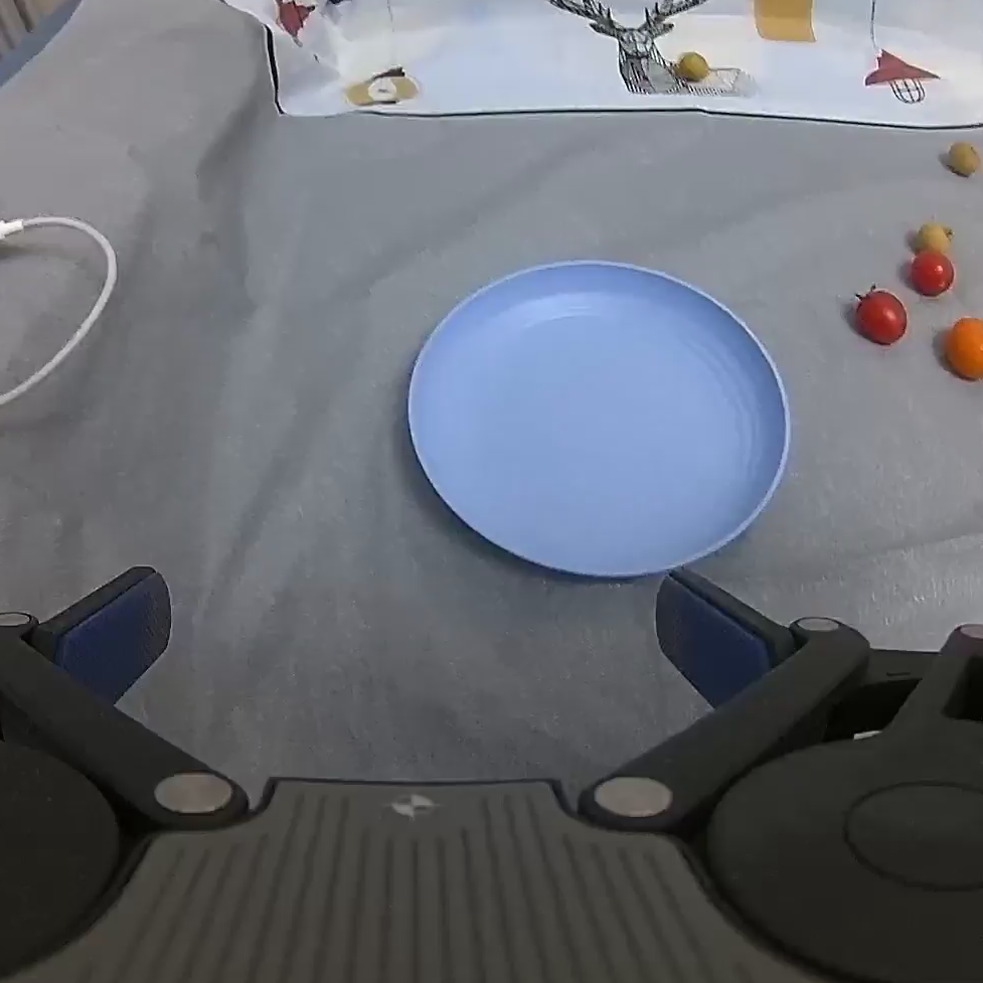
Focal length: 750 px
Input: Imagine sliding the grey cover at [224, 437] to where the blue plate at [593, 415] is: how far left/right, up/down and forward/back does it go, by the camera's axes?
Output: 19.7 centimetres right / 1.3 centimetres up / 1.5 centimetres back
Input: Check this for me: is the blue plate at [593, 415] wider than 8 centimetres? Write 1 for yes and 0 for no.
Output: 1
